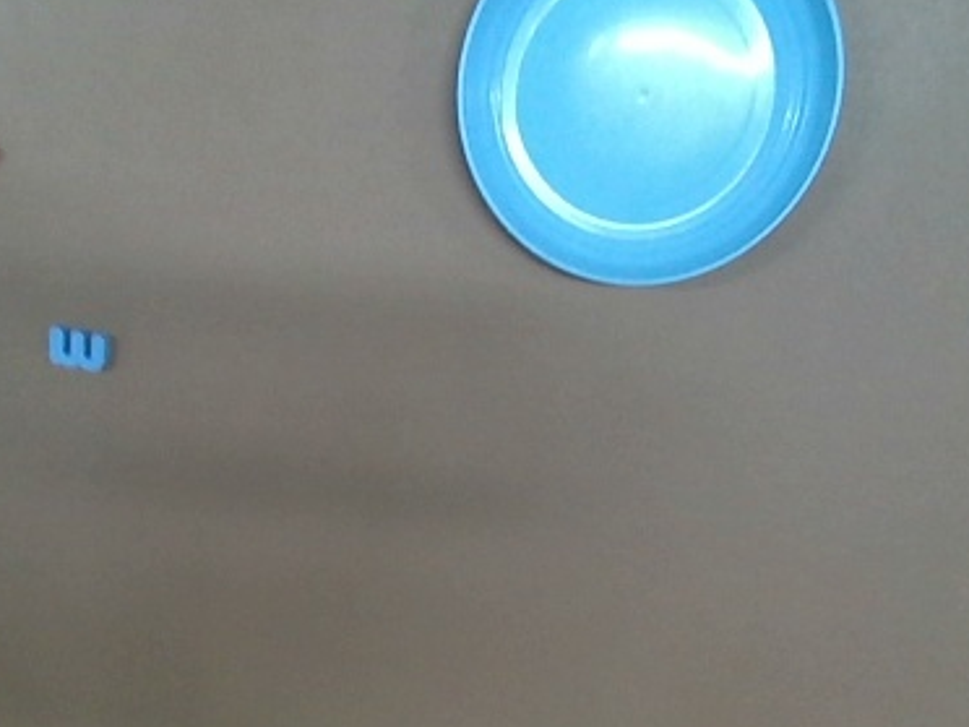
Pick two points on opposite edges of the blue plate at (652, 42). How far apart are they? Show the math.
Actual size ≈ 19.6 cm
Edges: (459, 83), (842, 83)
Size in pixels = 842 - 459 = 383 px
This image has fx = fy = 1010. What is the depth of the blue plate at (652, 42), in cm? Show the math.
Depth = focal length * actual size / size in pixels = 1010 * 19.6 / 383 = 51.7 cm
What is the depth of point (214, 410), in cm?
64.1
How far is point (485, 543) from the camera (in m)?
0.648
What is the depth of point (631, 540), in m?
0.634
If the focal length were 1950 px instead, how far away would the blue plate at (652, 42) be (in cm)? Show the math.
Depth = focal length * actual size / size in pixels = 1950 * 19.6 / 383 = 99.8 cm
